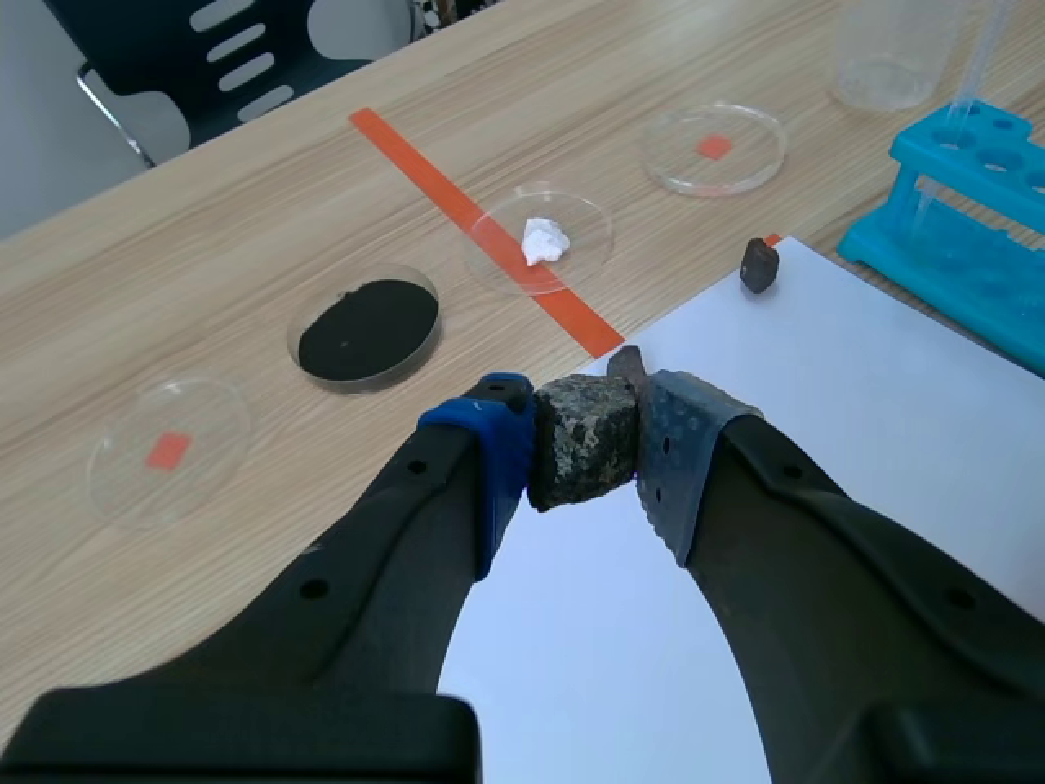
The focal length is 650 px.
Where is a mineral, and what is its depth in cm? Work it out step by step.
Location: (585, 443)
Endpoints: (581, 502), (588, 375)
Size in the image = sqrt((588 - 581)**2 + (502 - 375)**2) = 127 px
True size ~ 2.9 cm
Distance = focal length * true size / size in the image = 650 * 2.9 / 127 = 14.8 cm
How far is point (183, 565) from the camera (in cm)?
30.1
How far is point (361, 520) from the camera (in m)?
0.088
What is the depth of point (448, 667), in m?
0.258
